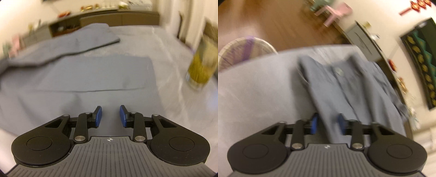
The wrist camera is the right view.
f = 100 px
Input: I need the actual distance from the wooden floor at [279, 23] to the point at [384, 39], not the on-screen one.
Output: Approximately 155.5 cm.
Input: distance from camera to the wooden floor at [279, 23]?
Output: Approximately 82.1 cm.
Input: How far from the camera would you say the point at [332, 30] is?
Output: Approximately 152.6 cm.
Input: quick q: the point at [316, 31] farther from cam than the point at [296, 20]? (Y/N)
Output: Y.
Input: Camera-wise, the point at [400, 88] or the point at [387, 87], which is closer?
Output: The point at [387, 87].
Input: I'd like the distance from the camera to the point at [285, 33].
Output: Approximately 82.8 cm.
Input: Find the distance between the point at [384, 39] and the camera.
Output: Approximately 132.5 cm.
